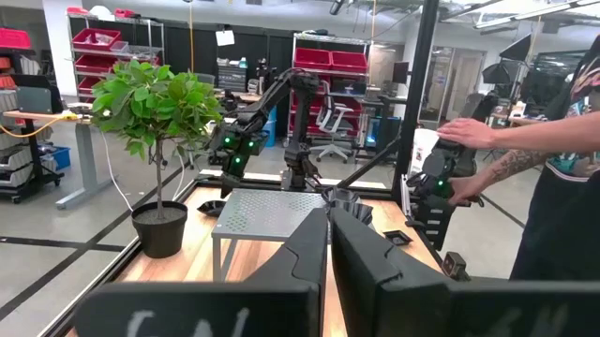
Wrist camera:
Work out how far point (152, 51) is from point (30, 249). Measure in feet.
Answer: About 10.7 feet
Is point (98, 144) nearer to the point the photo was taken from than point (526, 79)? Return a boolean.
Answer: True
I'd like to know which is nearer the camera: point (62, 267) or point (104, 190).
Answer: Point (62, 267)
